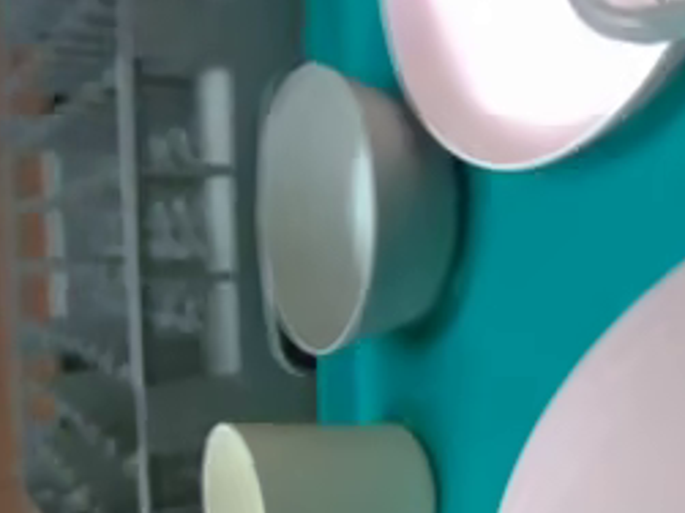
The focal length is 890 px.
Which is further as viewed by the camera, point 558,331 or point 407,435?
point 407,435

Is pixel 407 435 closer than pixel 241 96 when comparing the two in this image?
Yes

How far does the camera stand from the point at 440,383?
14.90 inches

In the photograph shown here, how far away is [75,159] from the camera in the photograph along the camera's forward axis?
84.7 cm

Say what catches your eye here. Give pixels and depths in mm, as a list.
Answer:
- plate (492, 17): 334 mm

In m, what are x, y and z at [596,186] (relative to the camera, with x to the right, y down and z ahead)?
(0.084, -0.023, 0.288)

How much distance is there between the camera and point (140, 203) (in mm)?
442

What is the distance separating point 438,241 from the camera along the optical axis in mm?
347

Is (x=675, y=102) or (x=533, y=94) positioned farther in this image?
(x=533, y=94)

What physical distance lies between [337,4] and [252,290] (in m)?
0.147

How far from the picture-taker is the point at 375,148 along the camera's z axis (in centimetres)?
33.0

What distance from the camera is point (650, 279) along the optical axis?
0.266 metres

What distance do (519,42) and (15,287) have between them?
672mm

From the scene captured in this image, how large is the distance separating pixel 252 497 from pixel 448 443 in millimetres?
84

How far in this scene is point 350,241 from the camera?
0.431 meters

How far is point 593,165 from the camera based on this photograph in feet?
0.950

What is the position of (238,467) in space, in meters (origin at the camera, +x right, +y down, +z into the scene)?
(-0.042, 0.089, 0.377)

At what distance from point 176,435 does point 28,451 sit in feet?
1.394
